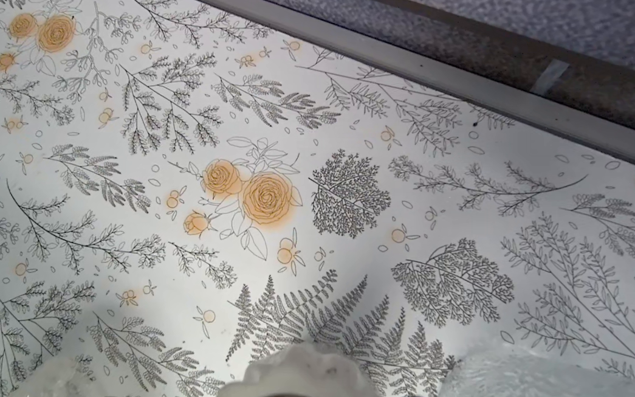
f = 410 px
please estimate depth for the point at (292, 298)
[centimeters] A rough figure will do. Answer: 29 centimeters or so.
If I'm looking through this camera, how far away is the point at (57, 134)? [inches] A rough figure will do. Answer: It's roughly 13 inches from the lens.
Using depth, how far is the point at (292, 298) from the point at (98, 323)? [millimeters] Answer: Somewhere around 146 millimeters.
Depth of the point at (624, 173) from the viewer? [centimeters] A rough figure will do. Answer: 31 centimeters or so.
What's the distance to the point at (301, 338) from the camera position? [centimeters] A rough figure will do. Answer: I'd say 28 centimeters.
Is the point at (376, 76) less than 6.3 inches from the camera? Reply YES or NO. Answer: NO.
